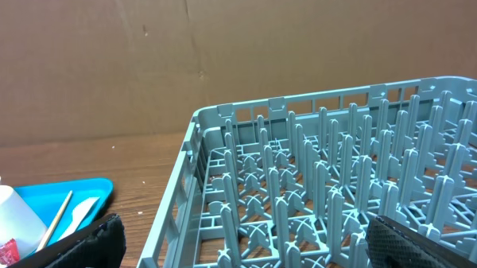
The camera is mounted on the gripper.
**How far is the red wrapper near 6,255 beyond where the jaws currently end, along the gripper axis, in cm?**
14.1

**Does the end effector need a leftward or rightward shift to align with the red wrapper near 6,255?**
left

